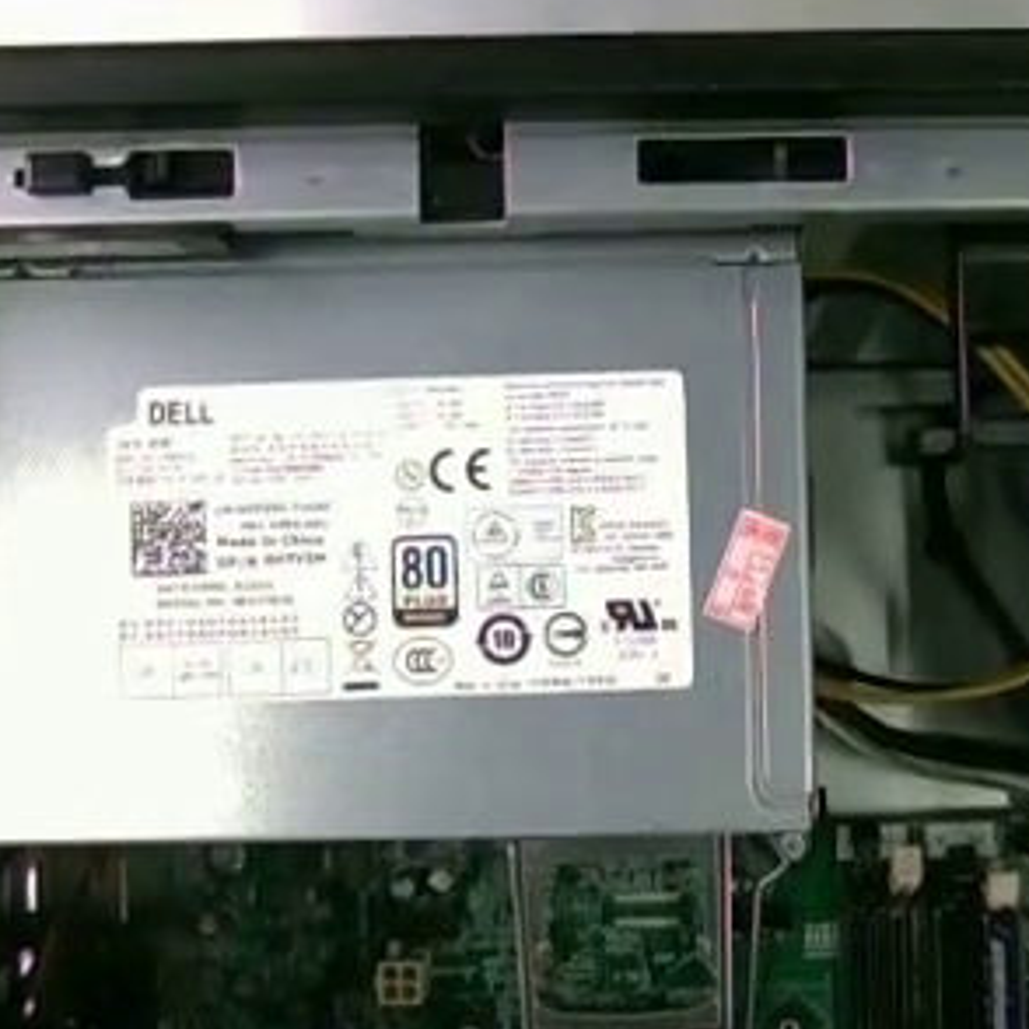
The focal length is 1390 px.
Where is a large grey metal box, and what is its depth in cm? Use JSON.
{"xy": [54, 726], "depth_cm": 18.4}
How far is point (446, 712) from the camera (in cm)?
18.4
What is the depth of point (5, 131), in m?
0.17
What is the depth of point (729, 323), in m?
0.18
